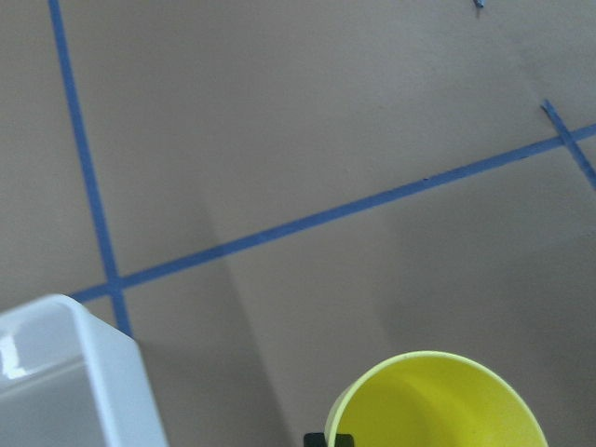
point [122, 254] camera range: 0.343 metres
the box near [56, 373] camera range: 0.311 metres
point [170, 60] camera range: 0.406 metres
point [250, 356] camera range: 0.317 metres
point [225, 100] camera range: 0.392 metres
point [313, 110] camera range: 0.389 metres
